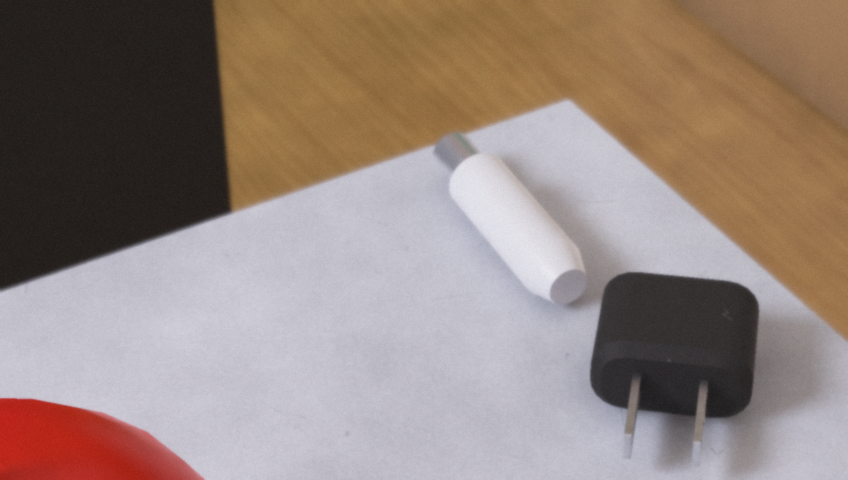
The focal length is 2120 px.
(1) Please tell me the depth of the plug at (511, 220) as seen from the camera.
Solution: The distance between the lens and the plug at (511, 220) is 17.4 inches.
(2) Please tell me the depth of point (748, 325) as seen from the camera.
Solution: The distance between the lens and point (748, 325) is 16.1 inches.
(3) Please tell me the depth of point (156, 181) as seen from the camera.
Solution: The distance between the lens and point (156, 181) is 29.8 inches.
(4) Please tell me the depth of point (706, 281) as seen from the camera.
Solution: The distance between the lens and point (706, 281) is 16.4 inches.
